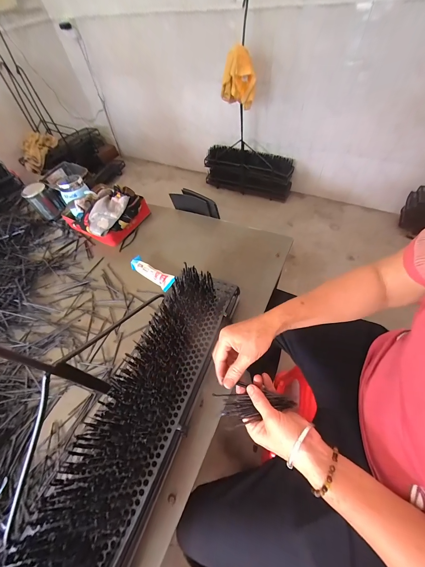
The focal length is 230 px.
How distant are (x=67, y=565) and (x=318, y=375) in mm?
496

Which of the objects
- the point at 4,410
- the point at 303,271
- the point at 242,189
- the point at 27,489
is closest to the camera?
the point at 27,489

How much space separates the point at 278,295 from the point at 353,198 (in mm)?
1395

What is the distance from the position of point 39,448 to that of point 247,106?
1.55m

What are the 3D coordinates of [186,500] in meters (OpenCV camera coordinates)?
(-0.046, 0.379, 0.402)

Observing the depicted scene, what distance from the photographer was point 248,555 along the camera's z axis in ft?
1.23

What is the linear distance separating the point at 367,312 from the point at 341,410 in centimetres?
20.3

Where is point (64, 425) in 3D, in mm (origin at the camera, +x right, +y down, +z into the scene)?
(-299, 287, 466)

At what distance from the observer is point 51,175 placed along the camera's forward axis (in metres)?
0.89

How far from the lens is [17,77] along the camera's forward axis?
1.51 meters

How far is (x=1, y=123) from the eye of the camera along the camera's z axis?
5.470 ft

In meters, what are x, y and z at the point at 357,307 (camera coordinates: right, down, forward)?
(0.249, 0.040, 0.395)

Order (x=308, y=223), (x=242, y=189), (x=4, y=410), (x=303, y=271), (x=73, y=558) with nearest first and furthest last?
1. (x=73, y=558)
2. (x=4, y=410)
3. (x=303, y=271)
4. (x=308, y=223)
5. (x=242, y=189)

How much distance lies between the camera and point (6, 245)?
2.580 feet

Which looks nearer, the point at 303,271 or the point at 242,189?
the point at 303,271

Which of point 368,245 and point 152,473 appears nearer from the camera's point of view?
point 152,473

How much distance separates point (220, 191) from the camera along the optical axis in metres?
1.87

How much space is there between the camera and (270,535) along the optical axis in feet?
1.23

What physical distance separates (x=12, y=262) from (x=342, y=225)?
1.61 m

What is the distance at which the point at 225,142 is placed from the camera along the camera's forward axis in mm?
1638

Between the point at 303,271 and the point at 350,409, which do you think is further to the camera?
the point at 303,271

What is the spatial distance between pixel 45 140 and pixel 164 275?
1977mm

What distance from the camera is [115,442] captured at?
14.30 inches
